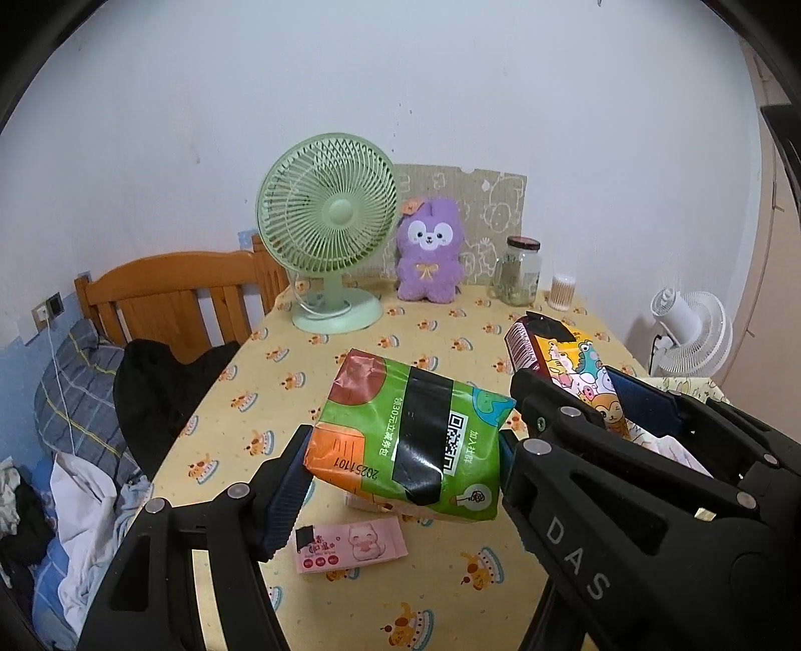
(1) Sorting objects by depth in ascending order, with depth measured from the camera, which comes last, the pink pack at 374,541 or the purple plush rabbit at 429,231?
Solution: the purple plush rabbit
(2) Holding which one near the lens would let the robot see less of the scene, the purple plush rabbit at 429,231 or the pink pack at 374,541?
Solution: the purple plush rabbit
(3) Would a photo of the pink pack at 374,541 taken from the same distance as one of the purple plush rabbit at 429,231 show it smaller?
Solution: yes
